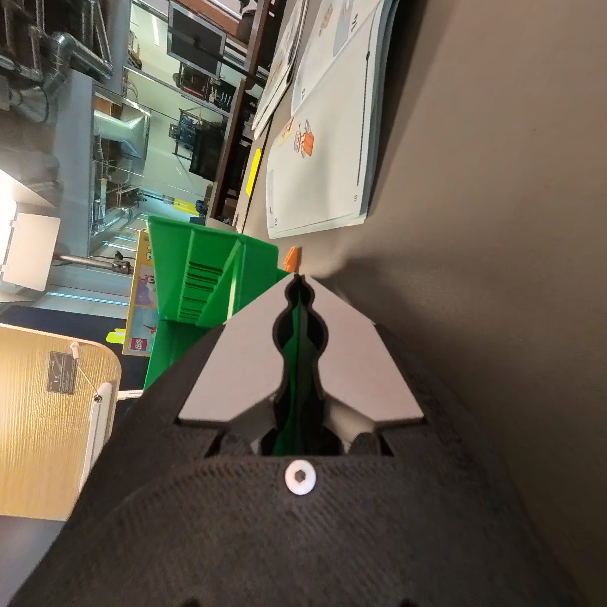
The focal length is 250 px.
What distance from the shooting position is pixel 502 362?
67 millimetres

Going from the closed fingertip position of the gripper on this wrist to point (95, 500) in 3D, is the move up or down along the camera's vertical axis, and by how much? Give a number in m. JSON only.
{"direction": "down", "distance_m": 0.054}

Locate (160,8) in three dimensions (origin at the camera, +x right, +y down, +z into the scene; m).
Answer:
(-2.358, -4.864, 4.197)

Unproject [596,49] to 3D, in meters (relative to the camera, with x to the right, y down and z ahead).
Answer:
(0.069, -0.060, 0.060)

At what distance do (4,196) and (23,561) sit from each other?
1.22m

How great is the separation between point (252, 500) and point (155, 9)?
683.5 cm

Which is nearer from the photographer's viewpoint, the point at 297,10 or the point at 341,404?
the point at 341,404

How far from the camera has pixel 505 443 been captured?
0.06 metres

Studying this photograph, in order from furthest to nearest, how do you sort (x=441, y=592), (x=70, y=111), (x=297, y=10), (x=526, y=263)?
1. (x=70, y=111)
2. (x=297, y=10)
3. (x=526, y=263)
4. (x=441, y=592)

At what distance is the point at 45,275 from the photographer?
0.60 m

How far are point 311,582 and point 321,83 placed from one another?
234 mm

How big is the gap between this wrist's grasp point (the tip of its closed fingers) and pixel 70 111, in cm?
541.0

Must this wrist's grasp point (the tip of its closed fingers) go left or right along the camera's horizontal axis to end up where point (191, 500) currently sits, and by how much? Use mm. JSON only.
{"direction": "left", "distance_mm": 21}

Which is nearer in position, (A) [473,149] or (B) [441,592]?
(B) [441,592]

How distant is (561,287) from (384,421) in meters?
0.05

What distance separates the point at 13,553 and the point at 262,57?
9.958 ft

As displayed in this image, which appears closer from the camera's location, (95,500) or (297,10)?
(95,500)

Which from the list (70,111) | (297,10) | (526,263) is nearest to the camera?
(526,263)

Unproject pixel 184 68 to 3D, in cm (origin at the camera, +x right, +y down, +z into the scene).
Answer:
(-215.1, -423.6, 459.0)

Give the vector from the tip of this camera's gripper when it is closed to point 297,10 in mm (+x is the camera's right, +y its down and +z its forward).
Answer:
(-9, -383, 194)

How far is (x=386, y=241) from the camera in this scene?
0.377 ft

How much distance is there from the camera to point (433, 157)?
0.325 ft

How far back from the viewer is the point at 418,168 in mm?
105

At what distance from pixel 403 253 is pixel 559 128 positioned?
52 mm

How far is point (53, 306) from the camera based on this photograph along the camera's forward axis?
13.289 feet

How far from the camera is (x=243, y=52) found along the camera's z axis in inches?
152.48

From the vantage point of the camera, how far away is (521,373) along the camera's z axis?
0.06 metres
